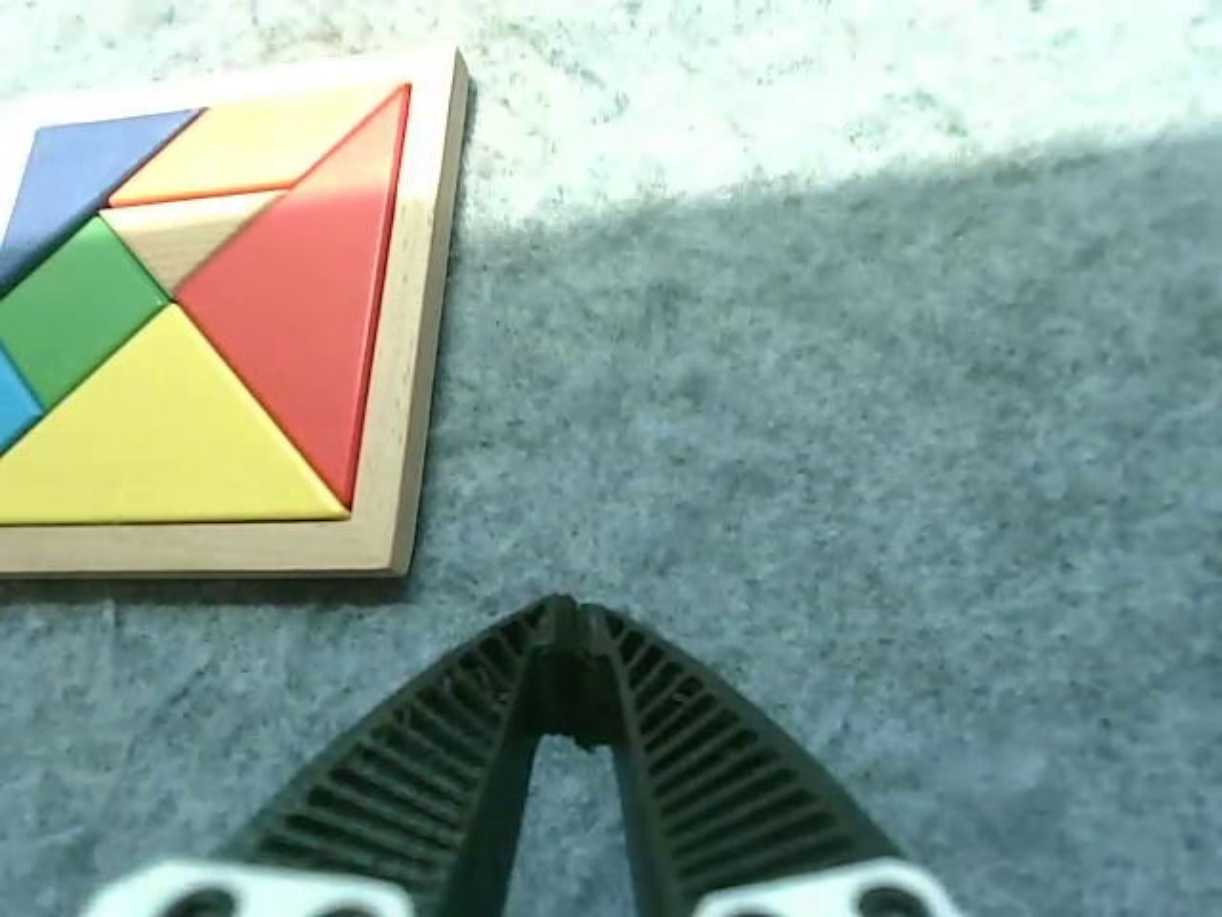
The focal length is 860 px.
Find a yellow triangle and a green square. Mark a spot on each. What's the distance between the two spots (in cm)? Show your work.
Yellow triangle: at (159, 440), depth: about 17.5 cm
Green square: at (90, 295), depth: about 19.0 cm
Gap across the image: about 4.0 cm
Depth gap = 19.0 - 17.5 = 1.5 cm
Distance = sqrt(gap across the image^2 + depth gap^2) = sqrt(4.0^2 + 1.5^2) = 4.3 cm
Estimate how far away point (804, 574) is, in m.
0.15
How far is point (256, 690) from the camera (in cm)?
16.4
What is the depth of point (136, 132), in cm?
20.4
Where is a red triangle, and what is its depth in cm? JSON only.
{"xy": [281, 300], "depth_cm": 17.9}
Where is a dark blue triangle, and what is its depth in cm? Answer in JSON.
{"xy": [79, 163], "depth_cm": 20.4}
